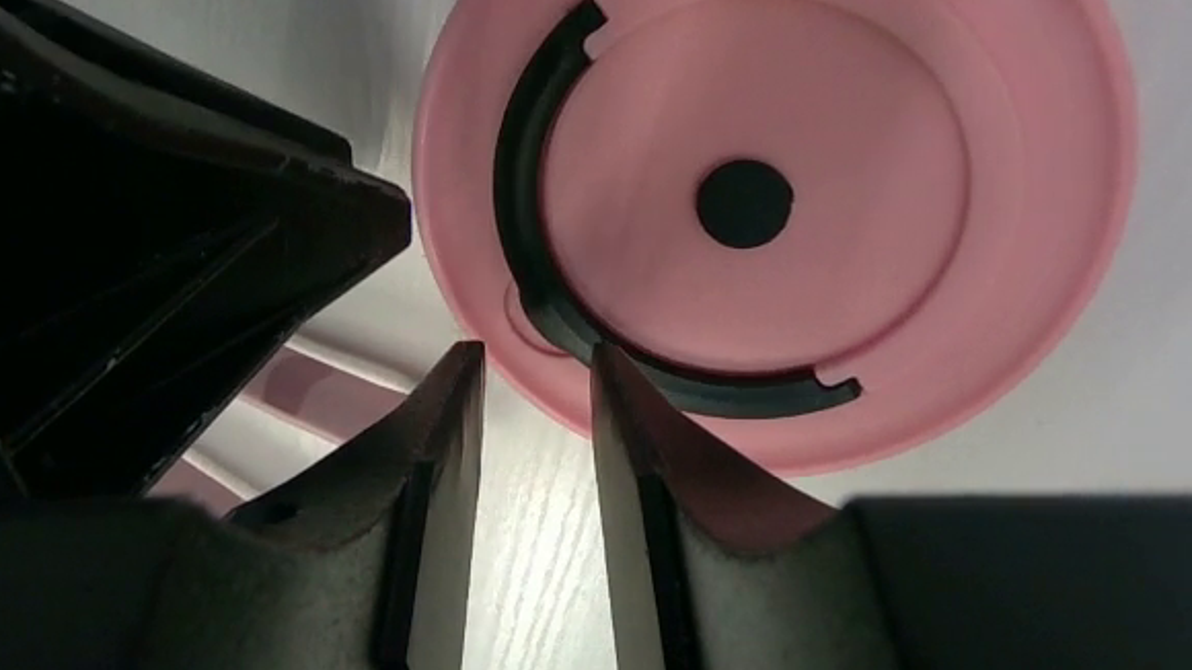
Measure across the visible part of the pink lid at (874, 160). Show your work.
Physical size ≈ 12.2 cm
Edges: (429, 70), (1122, 211)
Apparent size = √((1122 − 429)² + (211 − 70)²) = 707 px
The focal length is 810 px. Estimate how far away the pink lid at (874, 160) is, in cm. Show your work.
Distance = focal length × physical size / apparent size = 810 × 12.2 / 707 = 14.0 cm
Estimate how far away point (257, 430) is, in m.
0.21
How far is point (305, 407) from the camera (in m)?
0.18
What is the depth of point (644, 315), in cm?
16.3
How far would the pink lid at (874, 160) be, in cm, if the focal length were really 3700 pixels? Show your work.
Distance = focal length × physical size / apparent size = 3700 × 12.2 / 707 = 63.8 cm
